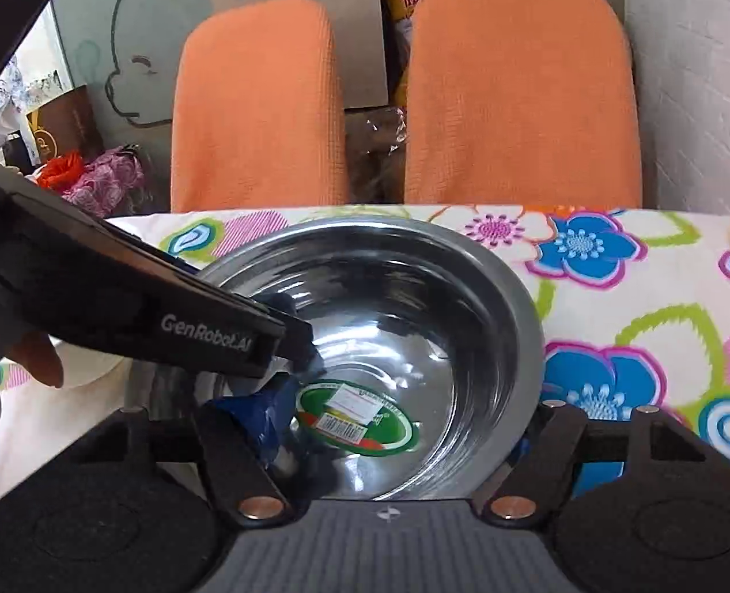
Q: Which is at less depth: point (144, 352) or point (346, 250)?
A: Point (144, 352)
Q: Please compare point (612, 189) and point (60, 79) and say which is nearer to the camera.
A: Point (612, 189)
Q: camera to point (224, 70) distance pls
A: 660 millimeters
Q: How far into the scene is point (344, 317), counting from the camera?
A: 177 millimeters
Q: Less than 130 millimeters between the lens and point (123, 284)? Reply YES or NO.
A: YES
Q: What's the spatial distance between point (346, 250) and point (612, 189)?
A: 598 millimeters
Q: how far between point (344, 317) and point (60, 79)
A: 1904 millimeters
